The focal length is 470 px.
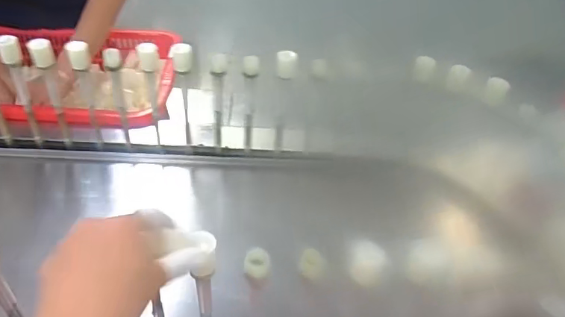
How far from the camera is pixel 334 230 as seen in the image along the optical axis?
0.836 meters

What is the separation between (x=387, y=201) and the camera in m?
0.783

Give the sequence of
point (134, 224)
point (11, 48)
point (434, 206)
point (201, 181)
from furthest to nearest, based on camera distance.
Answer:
point (201, 181)
point (434, 206)
point (11, 48)
point (134, 224)

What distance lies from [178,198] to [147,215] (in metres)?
0.529

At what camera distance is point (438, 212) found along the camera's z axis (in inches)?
29.33

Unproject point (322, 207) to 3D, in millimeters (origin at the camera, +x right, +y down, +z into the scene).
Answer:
(71, 88, 838)

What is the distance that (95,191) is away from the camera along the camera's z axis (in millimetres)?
744

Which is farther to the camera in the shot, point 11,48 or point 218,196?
point 218,196

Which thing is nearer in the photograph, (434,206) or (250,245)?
(434,206)

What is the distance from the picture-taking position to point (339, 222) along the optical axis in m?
0.831

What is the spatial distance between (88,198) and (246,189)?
0.270 metres

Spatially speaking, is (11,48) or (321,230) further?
(321,230)

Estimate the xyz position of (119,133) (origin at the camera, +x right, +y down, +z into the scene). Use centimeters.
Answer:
(-26.8, -4.2, 76.0)

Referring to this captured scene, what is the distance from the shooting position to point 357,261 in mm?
833

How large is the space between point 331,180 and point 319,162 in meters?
0.038

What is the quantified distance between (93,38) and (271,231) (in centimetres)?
53.2

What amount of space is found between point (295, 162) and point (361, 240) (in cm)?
17.9

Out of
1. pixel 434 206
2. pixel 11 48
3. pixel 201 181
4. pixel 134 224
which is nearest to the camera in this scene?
pixel 134 224

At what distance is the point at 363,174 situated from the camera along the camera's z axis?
783 mm

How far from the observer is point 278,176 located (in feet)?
2.747

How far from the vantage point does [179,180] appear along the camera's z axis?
840 mm

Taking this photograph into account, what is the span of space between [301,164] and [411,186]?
0.611 feet

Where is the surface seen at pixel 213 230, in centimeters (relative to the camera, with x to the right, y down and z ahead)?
(-12.8, 13.4, 86.0)
